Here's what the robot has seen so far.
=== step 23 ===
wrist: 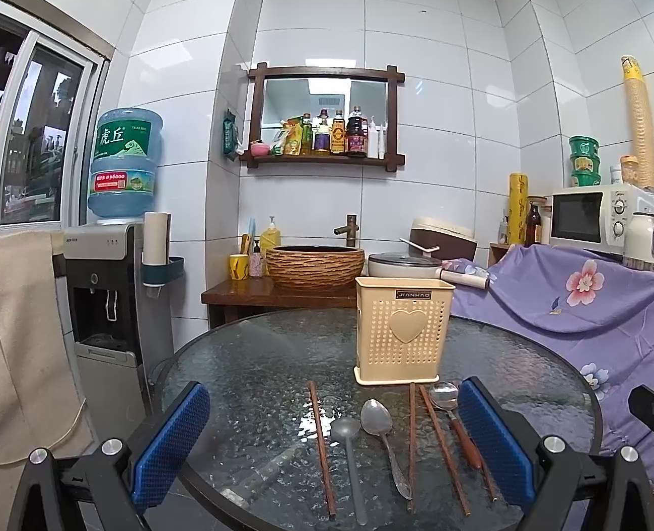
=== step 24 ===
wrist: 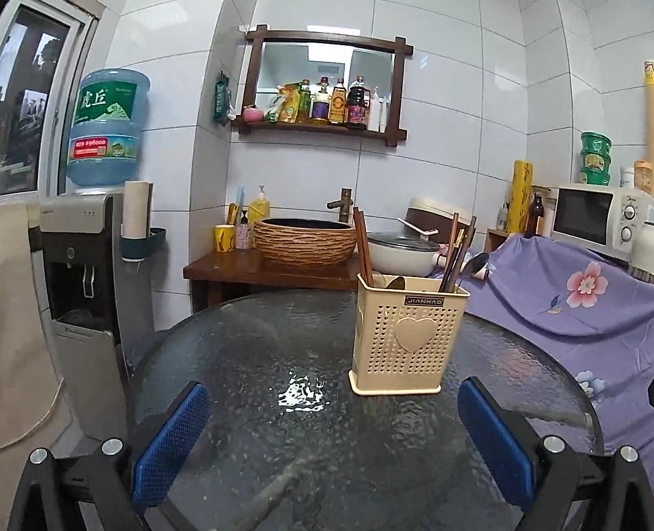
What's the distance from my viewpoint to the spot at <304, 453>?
about 28.4 cm
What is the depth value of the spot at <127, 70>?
about 67.5 cm
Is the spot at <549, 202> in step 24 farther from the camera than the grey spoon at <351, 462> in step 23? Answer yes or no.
yes
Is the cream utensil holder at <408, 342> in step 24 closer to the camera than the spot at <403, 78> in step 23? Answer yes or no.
yes
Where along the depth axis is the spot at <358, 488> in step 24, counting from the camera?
about 24.0 cm
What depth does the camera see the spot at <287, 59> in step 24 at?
about 123.5 cm
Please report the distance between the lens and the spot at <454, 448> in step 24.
about 29.3 cm
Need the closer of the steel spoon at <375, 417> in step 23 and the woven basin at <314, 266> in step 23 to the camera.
the steel spoon
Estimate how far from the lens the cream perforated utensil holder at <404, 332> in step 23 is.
about 43.1 cm
